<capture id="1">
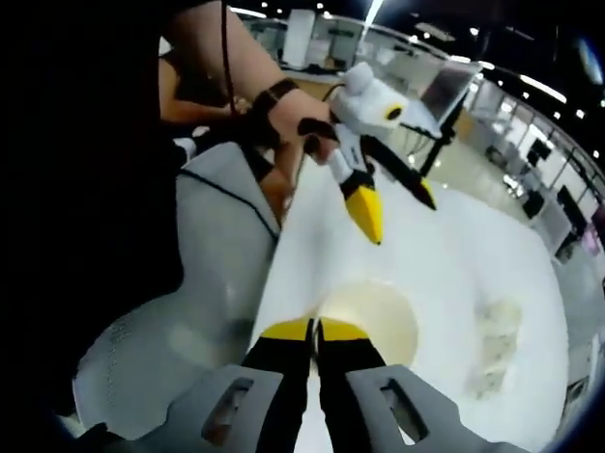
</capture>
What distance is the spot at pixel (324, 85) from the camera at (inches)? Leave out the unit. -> 54.5
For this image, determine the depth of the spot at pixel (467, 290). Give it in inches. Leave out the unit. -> 11.7
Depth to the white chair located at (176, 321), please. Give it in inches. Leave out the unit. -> 6.1
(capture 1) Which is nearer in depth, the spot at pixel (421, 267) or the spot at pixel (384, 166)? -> spot at pixel (384, 166)
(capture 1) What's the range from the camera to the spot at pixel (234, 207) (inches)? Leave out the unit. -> 9.6
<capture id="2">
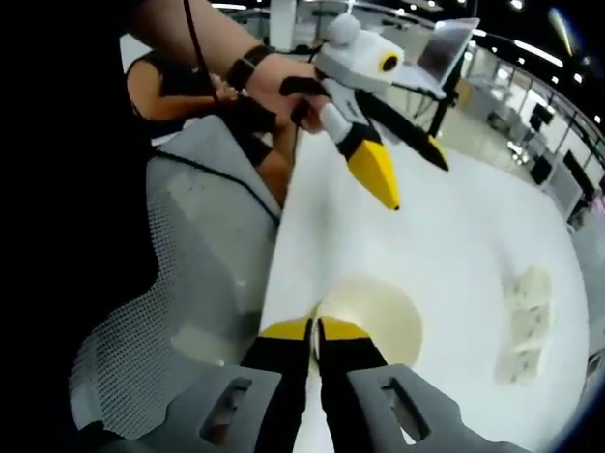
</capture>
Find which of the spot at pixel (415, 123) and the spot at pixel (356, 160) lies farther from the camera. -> spot at pixel (415, 123)
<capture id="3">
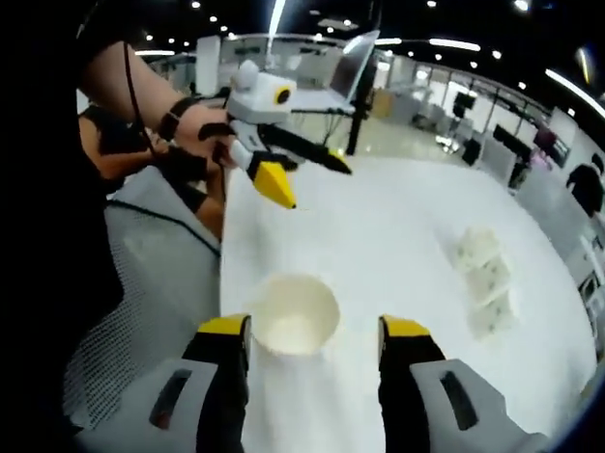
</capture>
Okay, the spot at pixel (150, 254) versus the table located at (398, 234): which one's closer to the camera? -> spot at pixel (150, 254)
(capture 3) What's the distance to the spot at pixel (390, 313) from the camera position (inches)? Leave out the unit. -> 9.5
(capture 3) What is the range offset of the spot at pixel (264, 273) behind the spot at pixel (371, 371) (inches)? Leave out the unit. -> 3.7
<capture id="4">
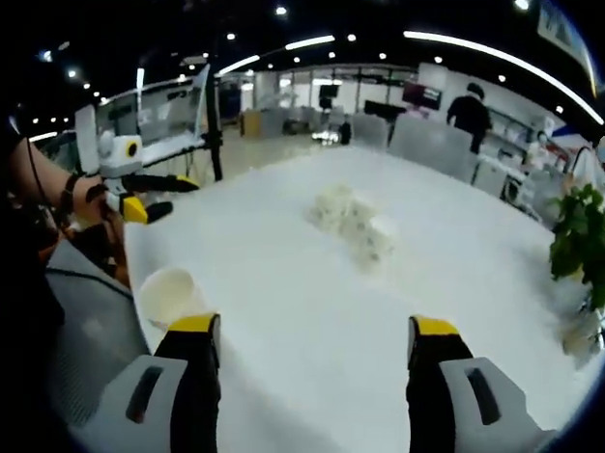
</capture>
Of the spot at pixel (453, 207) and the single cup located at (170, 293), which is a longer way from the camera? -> spot at pixel (453, 207)
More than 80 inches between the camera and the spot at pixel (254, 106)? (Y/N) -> Y
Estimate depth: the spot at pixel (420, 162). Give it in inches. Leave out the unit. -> 36.2
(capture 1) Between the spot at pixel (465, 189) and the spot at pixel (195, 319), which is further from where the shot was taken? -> spot at pixel (465, 189)
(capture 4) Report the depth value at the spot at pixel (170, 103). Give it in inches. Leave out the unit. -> 146.3
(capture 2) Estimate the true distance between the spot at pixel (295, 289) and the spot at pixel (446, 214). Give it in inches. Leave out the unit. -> 11.5
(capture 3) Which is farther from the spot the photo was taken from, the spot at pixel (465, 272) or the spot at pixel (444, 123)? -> spot at pixel (444, 123)
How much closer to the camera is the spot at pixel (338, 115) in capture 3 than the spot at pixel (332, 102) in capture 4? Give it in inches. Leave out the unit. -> 141.5
